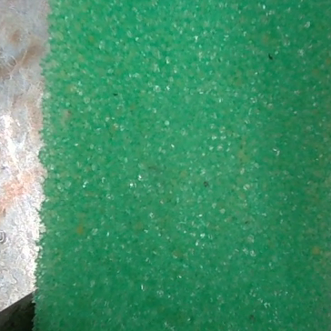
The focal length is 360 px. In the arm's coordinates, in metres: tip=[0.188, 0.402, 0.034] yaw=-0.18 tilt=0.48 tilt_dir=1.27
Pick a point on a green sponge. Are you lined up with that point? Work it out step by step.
Green sponge: pixel (195, 165)
Where the gripper would land: (206, 305)
Gap right in the image ≈ -0.003 m
Gap up in the image ≈ 0.037 m
Image right, in the arm's axes = (cos(yaw), sin(yaw)) = (cos(-0.18), sin(-0.18)) = (0.984, -0.179)
Image up, in the arm's axes = (-sin(yaw), cos(yaw)) = (0.179, 0.984)
Move = gap right · image right + gap up · image up = -0.003 · (0.984, -0.179) + 0.037 · (0.179, 0.984) = (0.004, 0.037) m
Goal = tip + move = (0.188, 0.402) + (0.004, 0.037) = (0.192, 0.439) m
Distance to move = √(0.004² + 0.037²) = 0.037 m
Lined up (within 0.02 m)? 0.037 ≥ 0.02, so no
